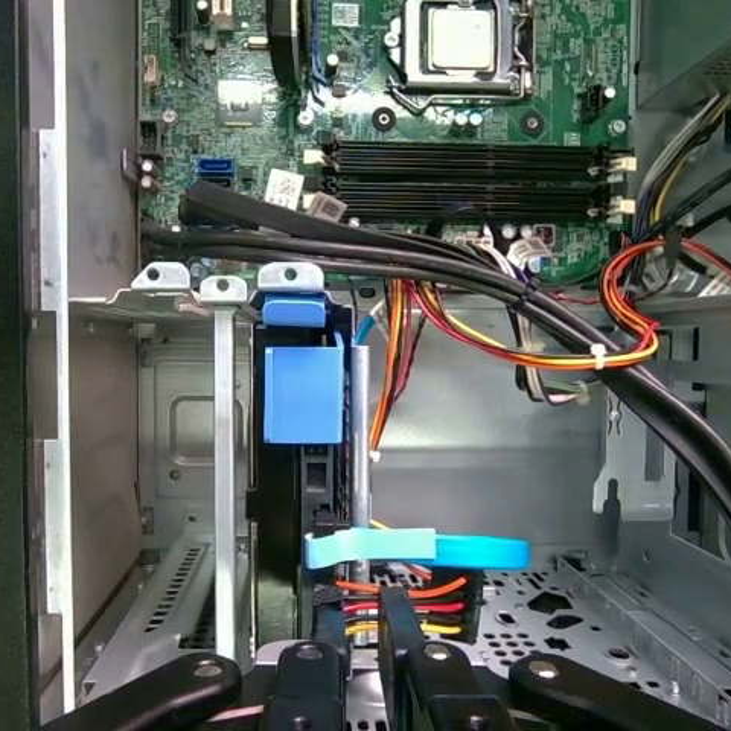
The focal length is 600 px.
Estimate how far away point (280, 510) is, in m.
0.166
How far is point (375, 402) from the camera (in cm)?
32.0
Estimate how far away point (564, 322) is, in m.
0.238
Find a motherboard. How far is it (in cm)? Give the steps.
Position in the image: (401, 110)
Edges: (140, 141), (626, 141)
Span in pixels = 626 - 140 = 486 px
True span ≈ 24.3 cm
Depth = focal length × true span / span in pixels = 600 × 24.3 / 486 = 30.0 cm
